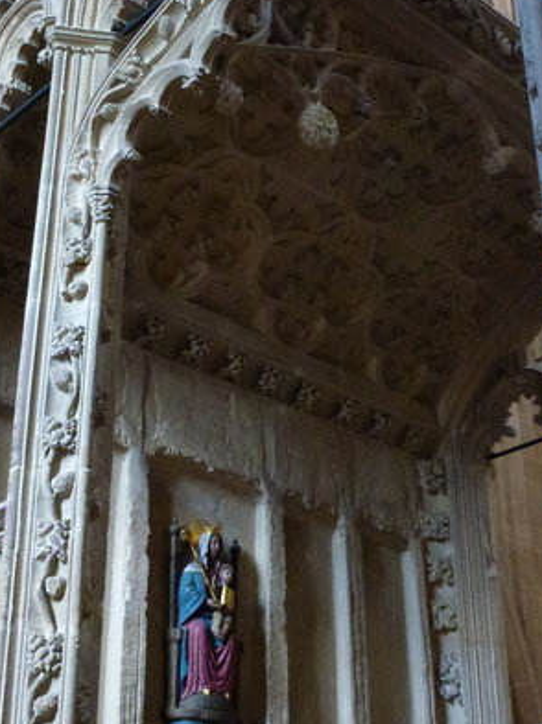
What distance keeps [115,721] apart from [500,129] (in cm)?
407

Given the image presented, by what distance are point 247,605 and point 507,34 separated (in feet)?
12.2

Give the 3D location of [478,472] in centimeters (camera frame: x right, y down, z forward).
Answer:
(148, 78, 964)

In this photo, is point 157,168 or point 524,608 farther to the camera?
point 524,608

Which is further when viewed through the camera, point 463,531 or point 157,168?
point 463,531

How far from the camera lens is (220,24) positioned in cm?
586

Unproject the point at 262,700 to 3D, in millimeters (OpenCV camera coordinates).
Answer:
(-50, 1939, 7816)

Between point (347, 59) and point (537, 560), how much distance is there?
8.27 m

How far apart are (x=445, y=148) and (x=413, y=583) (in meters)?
2.92

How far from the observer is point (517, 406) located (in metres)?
14.1

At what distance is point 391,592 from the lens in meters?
9.05

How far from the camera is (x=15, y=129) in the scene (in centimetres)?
805

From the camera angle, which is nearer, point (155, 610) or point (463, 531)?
point (155, 610)

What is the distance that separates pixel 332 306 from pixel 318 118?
5.60 feet

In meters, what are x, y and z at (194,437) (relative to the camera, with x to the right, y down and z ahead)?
(-0.46, 0.45, 8.10)

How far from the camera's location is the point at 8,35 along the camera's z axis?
7.38m

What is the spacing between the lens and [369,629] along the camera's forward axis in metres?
8.80

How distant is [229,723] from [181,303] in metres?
2.45

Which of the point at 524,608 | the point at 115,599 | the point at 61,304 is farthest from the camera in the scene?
the point at 524,608

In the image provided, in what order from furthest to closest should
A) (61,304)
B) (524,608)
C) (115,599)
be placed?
(524,608) → (115,599) → (61,304)

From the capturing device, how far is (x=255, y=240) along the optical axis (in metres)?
8.30

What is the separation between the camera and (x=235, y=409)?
27.8 feet

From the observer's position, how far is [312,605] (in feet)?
27.9
